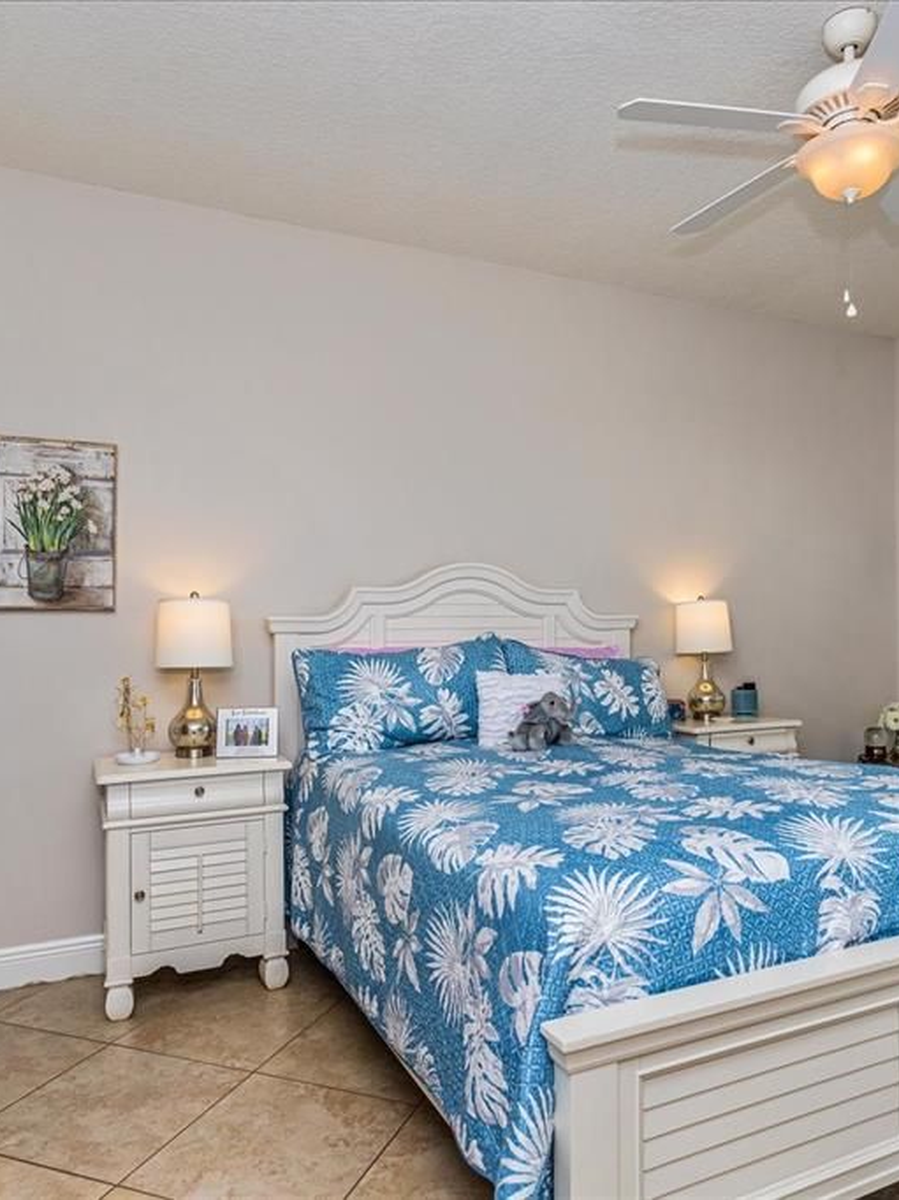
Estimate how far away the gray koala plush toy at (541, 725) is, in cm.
328.1
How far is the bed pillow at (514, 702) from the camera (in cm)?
336.9
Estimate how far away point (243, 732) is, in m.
3.242
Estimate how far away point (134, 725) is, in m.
3.295
